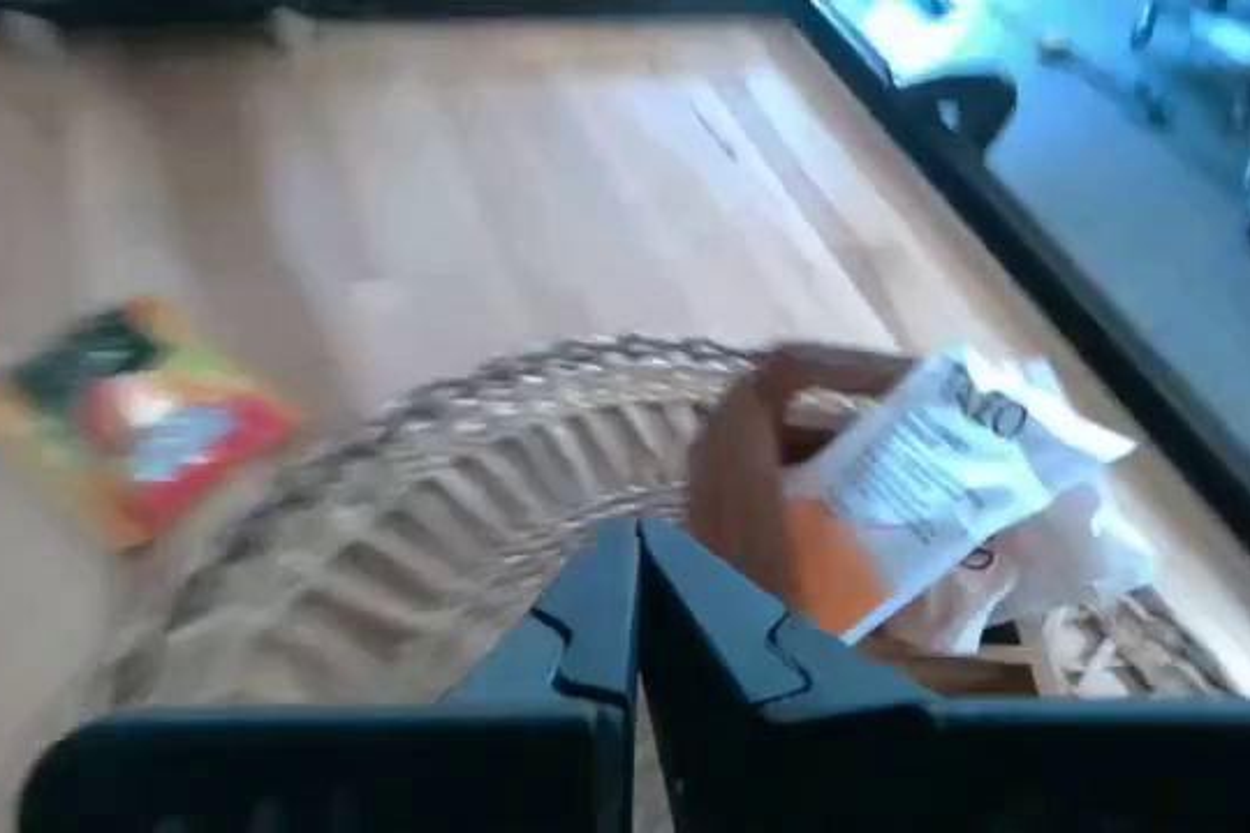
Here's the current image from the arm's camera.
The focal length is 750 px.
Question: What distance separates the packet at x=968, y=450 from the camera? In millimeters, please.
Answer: 193 mm

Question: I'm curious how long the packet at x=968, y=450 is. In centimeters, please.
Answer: 8.0 cm

